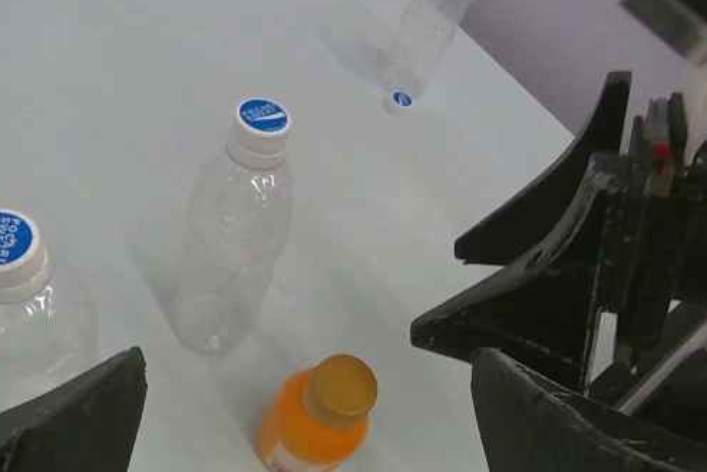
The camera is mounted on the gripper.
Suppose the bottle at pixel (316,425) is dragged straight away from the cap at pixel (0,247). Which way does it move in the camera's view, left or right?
right

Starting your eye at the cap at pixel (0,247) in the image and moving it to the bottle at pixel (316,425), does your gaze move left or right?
right

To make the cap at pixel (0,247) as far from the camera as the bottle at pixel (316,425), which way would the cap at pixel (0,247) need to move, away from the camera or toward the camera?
away from the camera

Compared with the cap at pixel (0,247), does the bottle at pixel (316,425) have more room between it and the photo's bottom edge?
no

